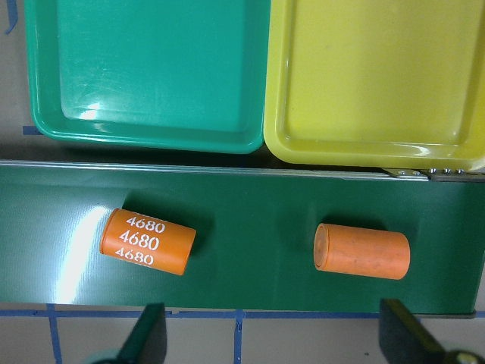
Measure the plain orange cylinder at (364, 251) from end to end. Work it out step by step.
Physical size ≈ 9.0 cm
Opposite edges: (314, 246), (409, 257)
Apparent size = sqrt((409 - 314)^2 + (257 - 246)^2) = 96 px
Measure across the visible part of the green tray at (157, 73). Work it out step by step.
Physical size ≈ 24.3 cm
Opposite edges: (29, 76), (264, 76)
Apparent size = 264 - 29 = 235 px
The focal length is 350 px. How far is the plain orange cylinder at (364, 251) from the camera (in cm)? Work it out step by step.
Distance from the camera = focal length * physical size / apparent size = 350 * 9.0 / 96 = 32.8 cm
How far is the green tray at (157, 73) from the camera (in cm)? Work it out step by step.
Distance from the camera = focal length * physical size / apparent size = 350 * 24.3 / 235 = 36.2 cm
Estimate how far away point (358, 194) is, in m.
0.350
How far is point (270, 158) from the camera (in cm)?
40.9
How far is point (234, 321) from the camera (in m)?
0.465
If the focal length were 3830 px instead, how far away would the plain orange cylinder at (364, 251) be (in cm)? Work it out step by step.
Distance from the camera = focal length * physical size / apparent size = 3830 * 9.0 / 96 = 359.1 cm
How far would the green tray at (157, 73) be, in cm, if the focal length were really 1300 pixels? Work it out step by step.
Distance from the camera = focal length * physical size / apparent size = 1300 * 24.3 / 235 = 134.4 cm
